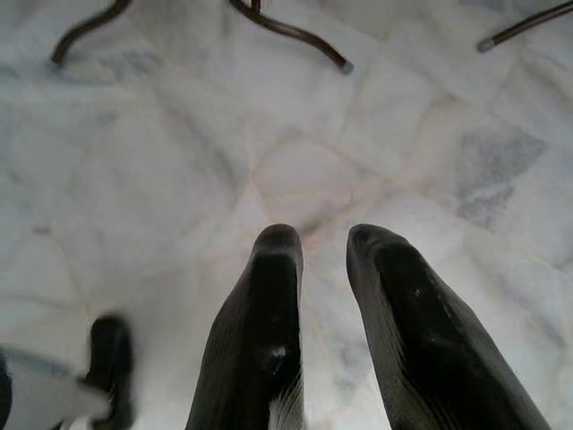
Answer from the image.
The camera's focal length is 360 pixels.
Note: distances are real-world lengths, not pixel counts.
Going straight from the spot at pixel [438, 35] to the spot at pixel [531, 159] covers 35.2 centimeters.
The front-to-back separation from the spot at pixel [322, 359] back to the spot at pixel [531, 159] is 13.2 centimeters.
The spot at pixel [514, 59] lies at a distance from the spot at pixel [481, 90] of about 12.1 centimeters.
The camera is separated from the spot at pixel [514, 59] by 83.2 centimeters.
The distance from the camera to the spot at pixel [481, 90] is 80.8 centimeters.
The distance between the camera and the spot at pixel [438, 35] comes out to 84.2 centimeters.
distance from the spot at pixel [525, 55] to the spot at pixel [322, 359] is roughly 81.2 centimeters
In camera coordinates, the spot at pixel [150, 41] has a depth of 82.7 centimeters.
